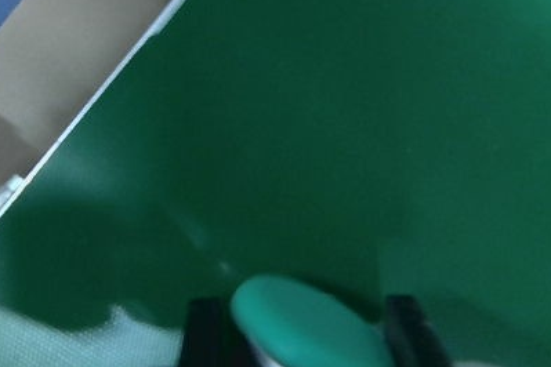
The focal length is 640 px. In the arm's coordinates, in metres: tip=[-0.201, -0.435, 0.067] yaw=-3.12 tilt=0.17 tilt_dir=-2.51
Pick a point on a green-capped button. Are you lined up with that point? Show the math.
Green-capped button: at (289, 318)
Going straight down, the gripper lands at: (300, 335)
Gap right in the picture ≈ -0.007 m
Gap up in the picture ≈ 0.012 m
Picture right, in the arm's axes = (cos(yaw), sin(yaw)) = (cos(-3.12), sin(-3.12)) = (-1.000, -0.022)
Picture up, in the arm's axes = (-sin(yaw), cos(yaw)) = (0.022, -1.000)
Move = gap right * picture right + gap up * picture up = -0.007 * (-1.000, -0.022) + 0.012 * (0.022, -1.000) = (0.007, -0.012) m
Target = tip + move = (-0.201, -0.435) + (0.007, -0.012) = (-0.194, -0.447) m
Length of the move = sqrt(0.007^2 + (-0.012)^2) = 0.014 m
Lined up (within 0.02 m)? 0.014 < 0.02, so yes
